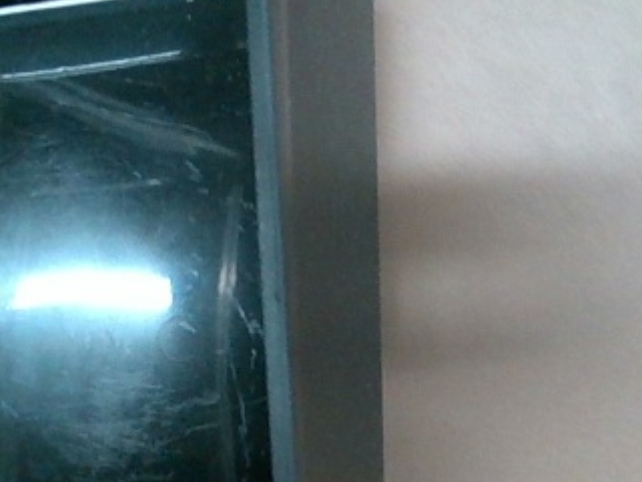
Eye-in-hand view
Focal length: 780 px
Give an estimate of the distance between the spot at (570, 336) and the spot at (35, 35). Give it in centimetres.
20.0
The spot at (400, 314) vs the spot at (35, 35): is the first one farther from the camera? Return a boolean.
True
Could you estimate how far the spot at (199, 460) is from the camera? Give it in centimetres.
24.0
